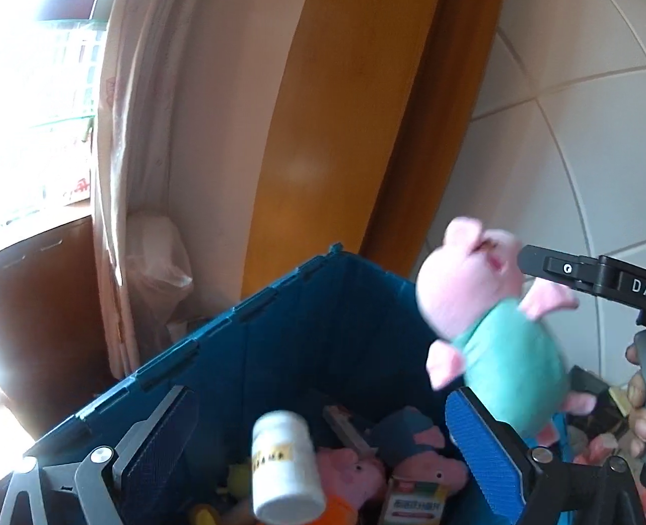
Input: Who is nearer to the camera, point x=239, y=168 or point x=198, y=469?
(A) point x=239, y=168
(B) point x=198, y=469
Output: B
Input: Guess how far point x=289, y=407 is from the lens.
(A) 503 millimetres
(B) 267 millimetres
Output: A
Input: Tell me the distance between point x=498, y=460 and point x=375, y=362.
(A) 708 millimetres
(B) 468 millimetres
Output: B
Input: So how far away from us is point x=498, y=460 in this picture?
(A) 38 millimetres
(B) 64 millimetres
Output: B
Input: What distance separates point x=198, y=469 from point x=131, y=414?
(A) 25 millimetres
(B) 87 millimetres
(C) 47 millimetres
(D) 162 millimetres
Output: D
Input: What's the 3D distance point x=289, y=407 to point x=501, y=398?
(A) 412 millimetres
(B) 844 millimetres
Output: A
